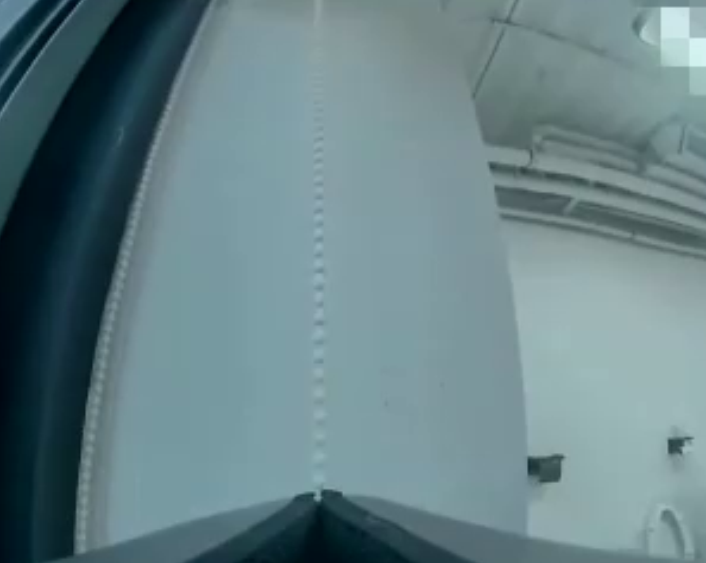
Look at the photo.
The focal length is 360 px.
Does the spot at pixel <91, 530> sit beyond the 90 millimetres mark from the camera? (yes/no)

yes

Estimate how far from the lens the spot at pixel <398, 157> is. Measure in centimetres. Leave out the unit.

23

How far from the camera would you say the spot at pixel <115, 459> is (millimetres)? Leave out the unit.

139

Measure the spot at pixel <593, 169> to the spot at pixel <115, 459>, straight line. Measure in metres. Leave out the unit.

2.28

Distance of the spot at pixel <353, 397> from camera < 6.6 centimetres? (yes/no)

no

